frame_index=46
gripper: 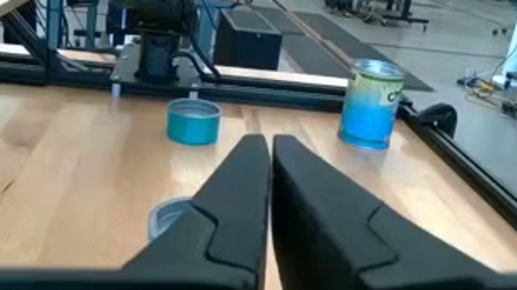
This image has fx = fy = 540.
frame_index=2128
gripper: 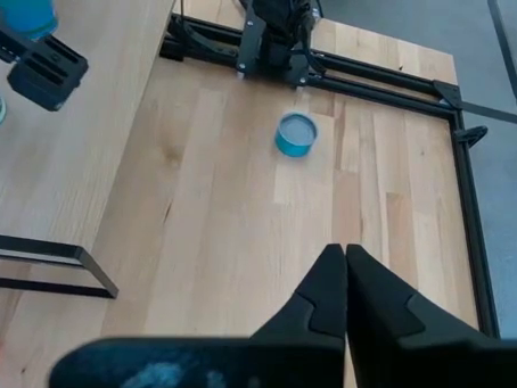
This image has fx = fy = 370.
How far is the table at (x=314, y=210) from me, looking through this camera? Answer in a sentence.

Its depth is about 57.0 cm.

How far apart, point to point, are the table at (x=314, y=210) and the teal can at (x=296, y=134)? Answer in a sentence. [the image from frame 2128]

I'd say 12.6 cm.

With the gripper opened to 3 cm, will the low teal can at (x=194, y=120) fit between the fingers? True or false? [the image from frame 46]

False

